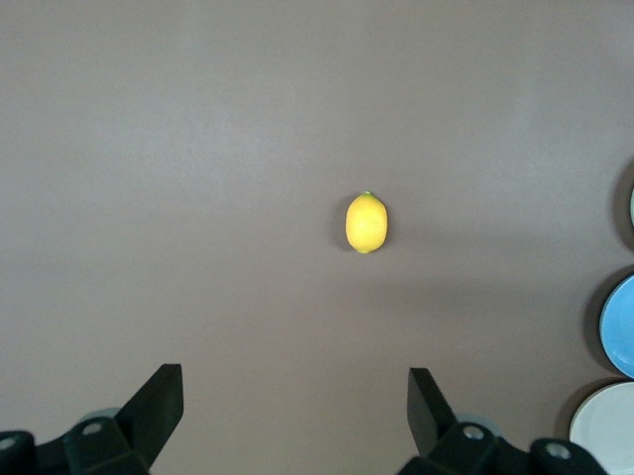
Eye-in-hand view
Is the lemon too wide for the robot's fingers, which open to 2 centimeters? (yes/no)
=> yes
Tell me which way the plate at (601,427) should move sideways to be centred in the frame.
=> left
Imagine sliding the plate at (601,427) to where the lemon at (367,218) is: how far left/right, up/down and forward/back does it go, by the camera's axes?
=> left 40.8 centimeters, up 34.9 centimeters and back 8.8 centimeters
